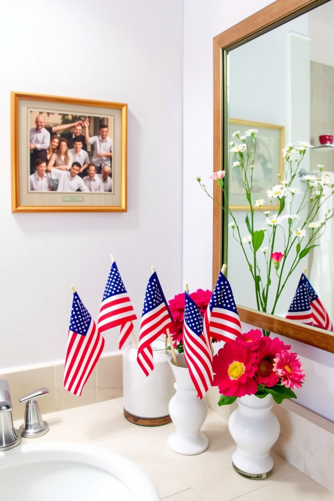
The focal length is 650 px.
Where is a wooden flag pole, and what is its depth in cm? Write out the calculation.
Position in the image: (223, 272)
Opposite edges: (212, 354), (224, 263)
Apparent size = √((224 − 212)² + (354 − 263)²) = 92 px
True size ≈ 20.3 cm
Depth = focal length × true size / apparent size = 650 × 20.3 / 92 = 143.4 cm
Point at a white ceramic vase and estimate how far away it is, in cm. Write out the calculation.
Position in the image: (186, 412)
Opposite edges: (180, 353), (190, 454)
Apparent size = √((190 − 180)² + (454 − 353)²) = 101 px
True size ≈ 23.5 cm
Depth = focal length × true size / apparent size = 650 × 23.5 / 101 = 151.2 cm
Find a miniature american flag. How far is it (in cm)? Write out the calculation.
Position in the image: (196, 348)
Opposite edges: (185, 292), (203, 396)
Apparent size = √((203 − 185)² + (396 − 292)²) = 106 px
True size ≈ 23.1 cm
Depth = focal length × true size / apparent size = 650 × 23.1 / 106 = 141.7 cm
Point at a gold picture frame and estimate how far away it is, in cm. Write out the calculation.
Position in the image: (52, 115)
Opposite edges: (41, 94), (90, 211)
Apparent size = √((90 − 41)² + (211 − 94)²) = 127 px
True size ≈ 32.5 cm
Depth = focal length × true size / apparent size = 650 × 32.5 / 127 = 166.3 cm
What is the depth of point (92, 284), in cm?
174.7
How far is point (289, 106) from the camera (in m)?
1.442
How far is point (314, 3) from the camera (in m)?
1.370
